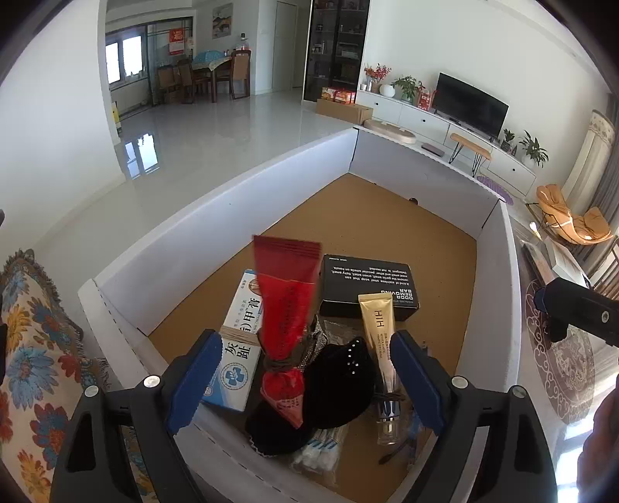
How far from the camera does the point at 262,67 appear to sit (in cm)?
306.5

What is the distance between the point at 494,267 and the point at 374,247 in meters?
0.175

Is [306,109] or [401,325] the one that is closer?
[401,325]

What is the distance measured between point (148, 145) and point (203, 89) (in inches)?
91.19

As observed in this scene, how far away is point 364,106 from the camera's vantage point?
2403 millimetres

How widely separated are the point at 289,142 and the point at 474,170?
2047 millimetres

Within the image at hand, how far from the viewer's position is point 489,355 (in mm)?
157

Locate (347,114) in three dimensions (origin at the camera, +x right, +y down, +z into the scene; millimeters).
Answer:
(519, -1812, 2349)

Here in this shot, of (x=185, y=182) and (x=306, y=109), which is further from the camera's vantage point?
(x=306, y=109)

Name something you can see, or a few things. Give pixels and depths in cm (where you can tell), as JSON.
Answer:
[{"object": "orange chair", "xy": [573, 221]}, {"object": "gold tube", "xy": [377, 329], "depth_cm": 19.0}, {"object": "red tube", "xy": [286, 310], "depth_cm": 13.1}, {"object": "patterned rug", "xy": [561, 360]}, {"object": "floral cushion", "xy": [35, 348]}, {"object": "large white box", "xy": [217, 217], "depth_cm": 23.1}]

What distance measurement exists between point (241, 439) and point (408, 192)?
45.1cm

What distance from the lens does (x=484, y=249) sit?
0.990 ft

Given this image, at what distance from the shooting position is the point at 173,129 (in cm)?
218.1

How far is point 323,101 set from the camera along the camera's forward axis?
94.23 inches

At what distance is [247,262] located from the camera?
0.939ft

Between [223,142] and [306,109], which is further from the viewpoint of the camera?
[306,109]

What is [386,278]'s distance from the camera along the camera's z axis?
241mm

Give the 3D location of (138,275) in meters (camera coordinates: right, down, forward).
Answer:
(-0.145, 0.006, 0.174)
